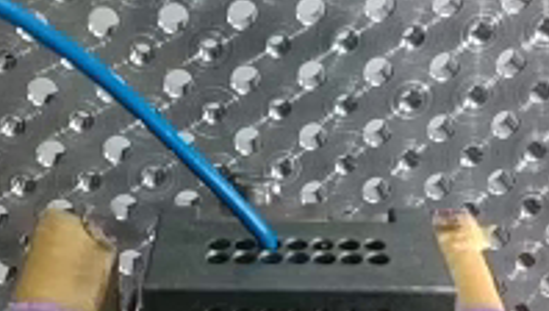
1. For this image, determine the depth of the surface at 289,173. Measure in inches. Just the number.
10.2
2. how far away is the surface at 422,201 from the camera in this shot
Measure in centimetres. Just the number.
27.0
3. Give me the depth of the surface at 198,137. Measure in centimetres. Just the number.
25.2
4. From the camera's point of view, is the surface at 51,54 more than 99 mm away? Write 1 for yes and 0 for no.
1
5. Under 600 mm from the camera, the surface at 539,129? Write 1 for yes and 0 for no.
1
